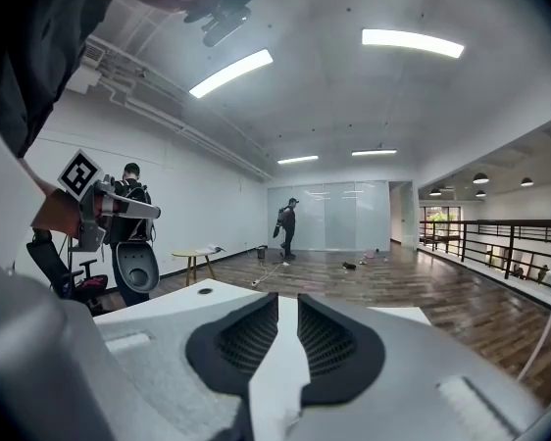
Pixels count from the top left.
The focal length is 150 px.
Hey, which is nearer the camera, the spot at 355,291 or the spot at 175,245?
Answer:
spot at 355,291
Tell me the distance between the spot at 223,122 and the spot at 386,179. Answer in cm. Just the number.
Answer:
481
Is the person at 287,229 less than 170 centimetres away from where the picture was taken?
Answer:
No
Need to know the nearer one: the spot at 223,122 or the spot at 189,114.
Answer:
spot at 189,114
Tell me if the spot at 386,179 is nearer to the camera than 200 centimetres.
Answer:
No
What's the distance from my viewpoint to the spot at 243,237 in cm? Just the number.
Answer:
438
